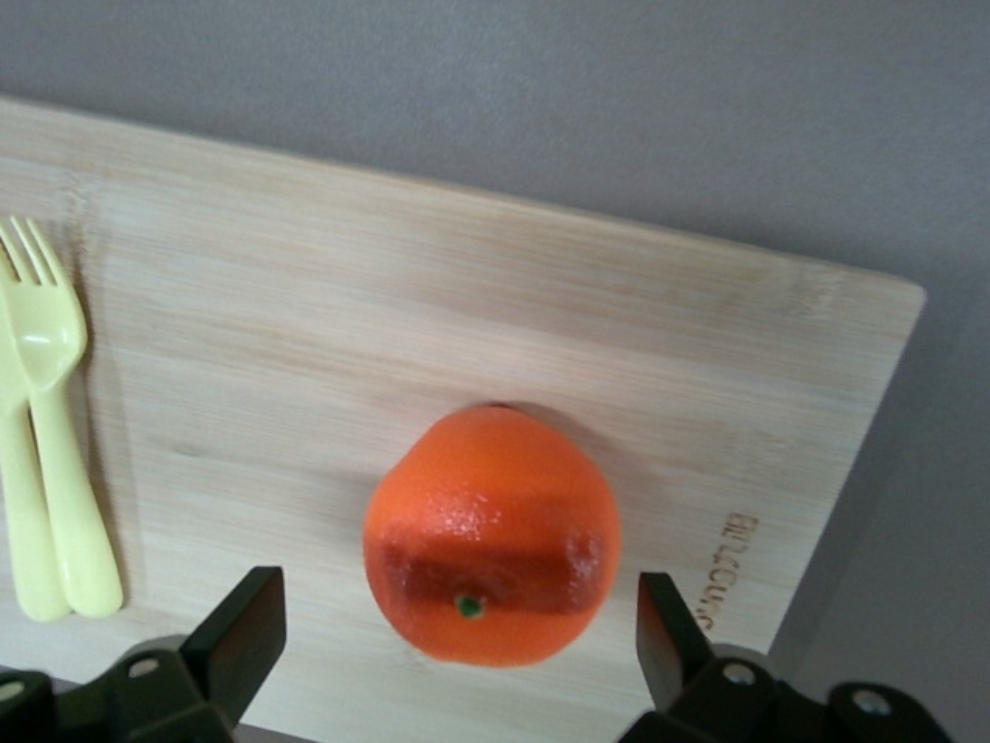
**Question:** wrist view, how much up or down to line the jaws with the cutting board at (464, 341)?
A) down: 2.8 in
B) up: 2.8 in
**Answer:** B)

**Question:** How far is the cutting board from where the picture was taken?
A) 4.8 in
B) 11.8 in
C) 7.5 in
D) 18.5 in
**Answer:** C)

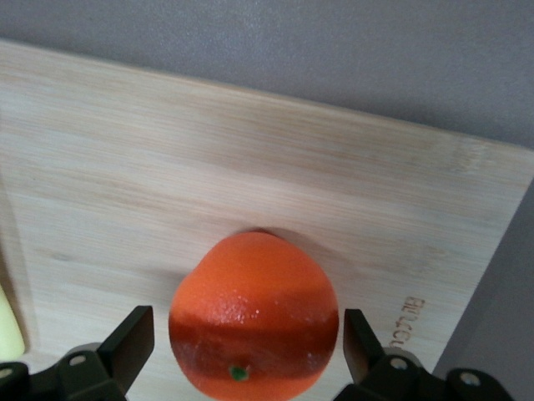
**Question:** wrist view, how much up or down to line the jaws with the orange?
A) down: 1.0 in
B) up: 1.0 in
**Answer:** B)

**Question:** How far is the orange from where the picture was taken?
A) 3.1 in
B) 4.7 in
**Answer:** B)

